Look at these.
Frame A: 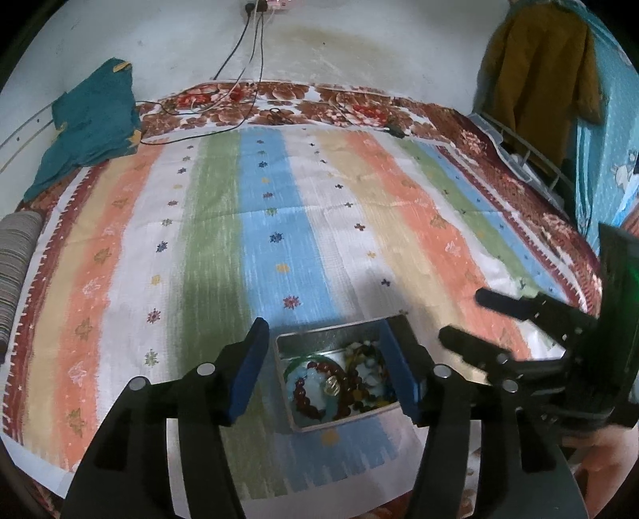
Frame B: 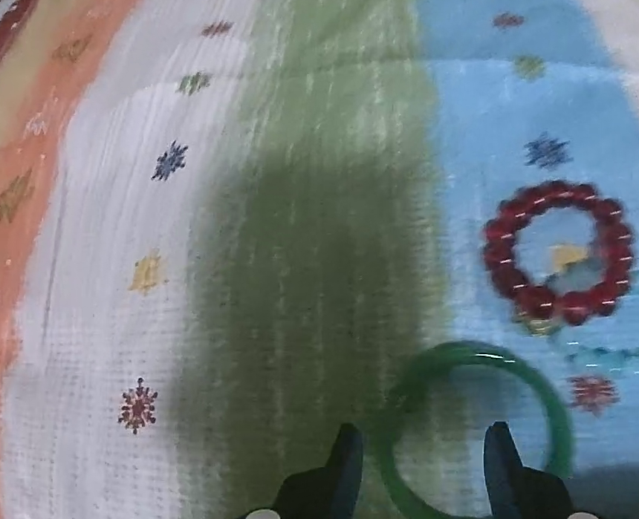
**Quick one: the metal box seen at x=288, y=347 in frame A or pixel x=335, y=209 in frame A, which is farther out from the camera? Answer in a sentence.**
Pixel x=335, y=209 in frame A is farther.

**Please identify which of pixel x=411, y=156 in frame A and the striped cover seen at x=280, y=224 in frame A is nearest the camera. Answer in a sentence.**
The striped cover seen at x=280, y=224 in frame A is closer.

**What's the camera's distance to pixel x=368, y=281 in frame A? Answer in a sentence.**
The depth is 13.9 in.

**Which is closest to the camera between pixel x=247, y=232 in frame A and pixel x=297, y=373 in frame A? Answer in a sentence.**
Pixel x=297, y=373 in frame A is closer to the camera.

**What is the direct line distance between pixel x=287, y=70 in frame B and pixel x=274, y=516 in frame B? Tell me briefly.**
About 9.0 in, straight-line.

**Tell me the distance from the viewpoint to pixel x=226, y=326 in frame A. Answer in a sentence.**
That's 10.7 in.

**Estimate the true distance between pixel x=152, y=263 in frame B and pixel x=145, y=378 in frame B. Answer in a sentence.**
The distance is about 2.1 in.

